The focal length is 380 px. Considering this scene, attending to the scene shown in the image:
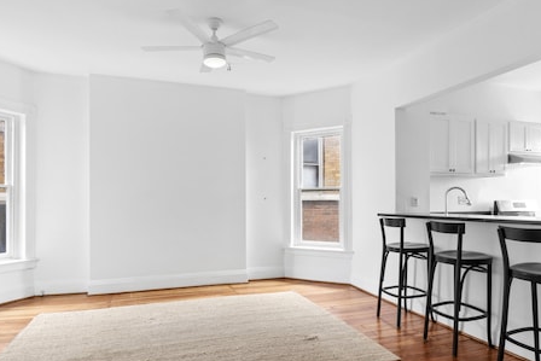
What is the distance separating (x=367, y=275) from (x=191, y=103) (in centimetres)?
338

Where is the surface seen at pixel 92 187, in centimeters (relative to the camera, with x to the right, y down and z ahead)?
(-231, 10, 480)

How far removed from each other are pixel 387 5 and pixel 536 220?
2025mm

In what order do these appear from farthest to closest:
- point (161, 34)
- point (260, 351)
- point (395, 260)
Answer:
point (395, 260) → point (161, 34) → point (260, 351)

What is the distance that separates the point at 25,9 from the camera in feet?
10.5

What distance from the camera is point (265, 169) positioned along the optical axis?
585 cm

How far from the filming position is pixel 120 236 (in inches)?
192

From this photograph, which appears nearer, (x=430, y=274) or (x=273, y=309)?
(x=430, y=274)

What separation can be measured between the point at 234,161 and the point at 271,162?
0.65 meters

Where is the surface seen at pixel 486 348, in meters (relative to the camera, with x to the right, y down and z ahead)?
(1.77, 1.39, 3.09)

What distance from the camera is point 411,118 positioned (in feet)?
15.4

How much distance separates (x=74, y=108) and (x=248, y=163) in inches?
98.4

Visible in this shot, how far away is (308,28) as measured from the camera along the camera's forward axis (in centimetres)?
368

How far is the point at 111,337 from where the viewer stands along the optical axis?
3.19 meters

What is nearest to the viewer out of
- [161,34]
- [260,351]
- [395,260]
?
[260,351]

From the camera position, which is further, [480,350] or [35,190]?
[35,190]

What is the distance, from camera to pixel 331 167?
5751mm

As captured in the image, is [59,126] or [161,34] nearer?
[161,34]

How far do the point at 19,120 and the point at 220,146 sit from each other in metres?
2.57

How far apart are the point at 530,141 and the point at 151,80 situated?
5425mm

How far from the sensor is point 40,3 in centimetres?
310

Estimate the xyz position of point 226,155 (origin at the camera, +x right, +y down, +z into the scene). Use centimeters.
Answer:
(-65, -36, 548)

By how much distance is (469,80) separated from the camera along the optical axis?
3.51m
